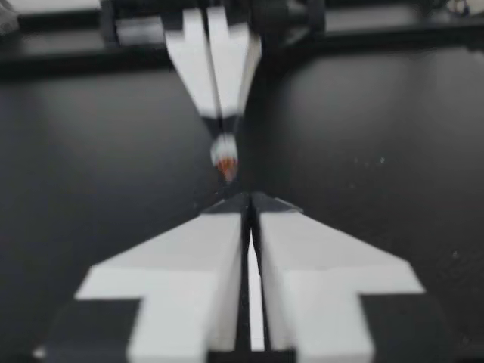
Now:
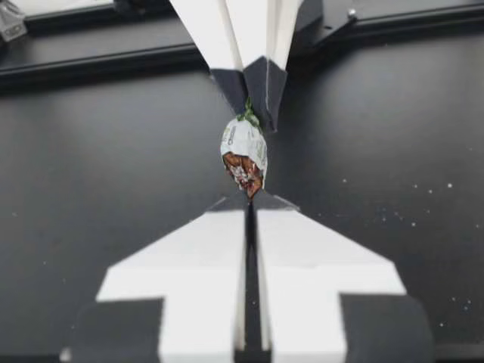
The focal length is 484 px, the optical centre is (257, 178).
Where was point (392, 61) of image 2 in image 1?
[344, 67]
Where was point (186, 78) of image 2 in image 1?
[168, 73]
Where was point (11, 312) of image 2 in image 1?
[17, 252]
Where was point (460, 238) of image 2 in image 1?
[388, 200]
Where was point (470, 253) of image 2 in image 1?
[395, 211]
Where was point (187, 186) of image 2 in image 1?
[168, 159]
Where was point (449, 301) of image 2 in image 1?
[376, 244]
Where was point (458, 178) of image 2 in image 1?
[390, 158]
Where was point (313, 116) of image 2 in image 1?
[276, 107]
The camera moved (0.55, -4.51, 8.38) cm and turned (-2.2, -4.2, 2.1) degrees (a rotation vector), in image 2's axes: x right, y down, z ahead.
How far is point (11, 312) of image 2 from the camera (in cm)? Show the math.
Same point in image 1: (17, 252)
Lens distortion: small
Corrected for the turn = (17, 252) rotated by (2.2, 4.2, -2.1) degrees = (63, 239)
Parallax in y = 239 - 312 = -73 px
Pixels from centre = 239 - 178 = 61 px
Depth = (focal length * move down - pixels from centre * move ahead) / parallax = (484 * (-4.51) - 61 * 8.38) / (-73) = (-2182.84 - 511.18) / (-73) = -2694.02 / (-73) = 36.9 cm
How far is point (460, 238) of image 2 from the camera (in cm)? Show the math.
Same point in image 1: (388, 200)
Lens distortion: small
Corrected for the turn = (388, 200) rotated by (2.2, 4.2, -2.1) degrees = (427, 176)
Parallax in y = 176 - 238 = -62 px
Pixels from centre = 176 - 178 = -2 px
Depth = (focal length * move down - pixels from centre * move ahead) / parallax = (484 * (-4.51) - (-2) * 8.38) / (-62) = (-2182.84 - (-16.76)) / (-62) = -2166.08 / (-62) = 34.9 cm
